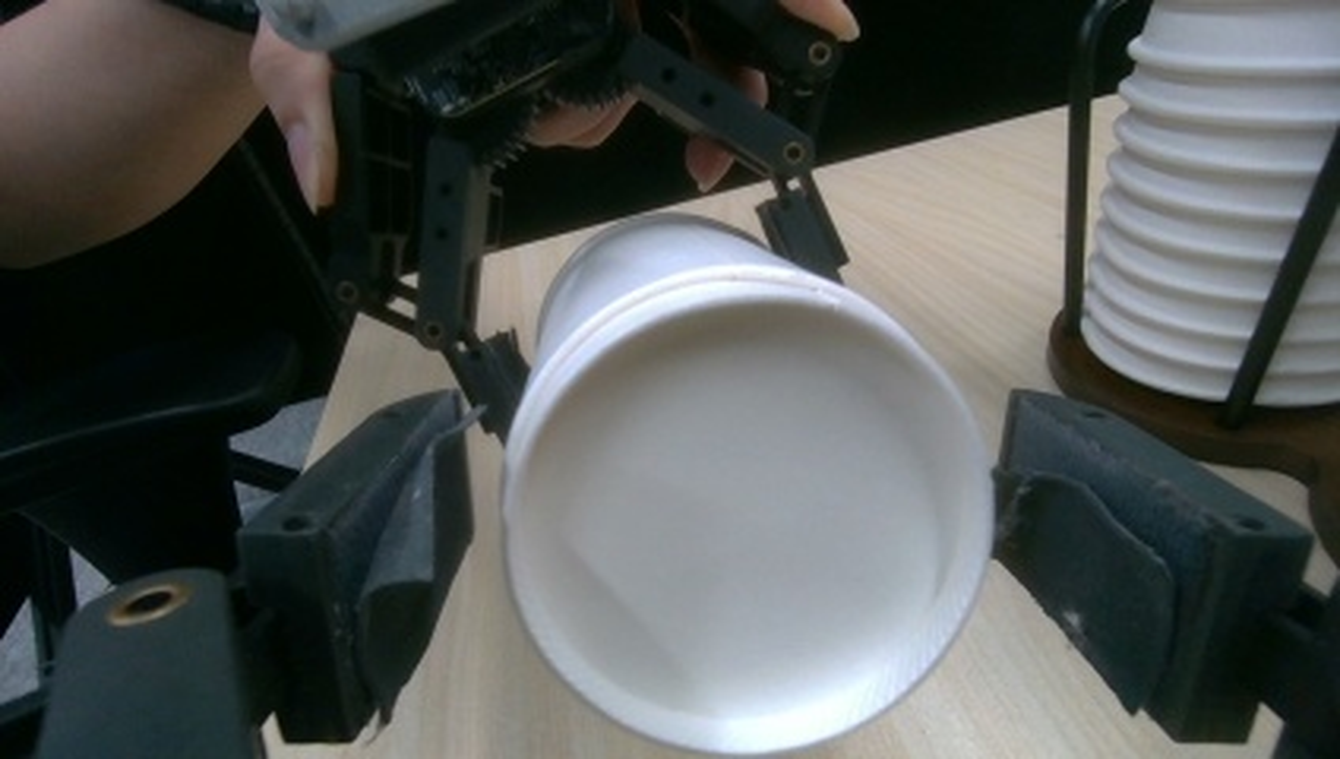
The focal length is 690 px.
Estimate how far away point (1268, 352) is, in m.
0.193
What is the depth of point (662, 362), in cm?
8.0
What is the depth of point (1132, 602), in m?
0.071
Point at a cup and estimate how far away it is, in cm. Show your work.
Pixel: (744, 523)
Edge pixels: (525, 395), (958, 624)
Size in the image = √((958 - 525)² + (624 - 395)²) = 490 px
Real size ≈ 6.1 cm
Depth = focal length × real size / size in the image = 690 × 6.1 / 490 = 8.6 cm
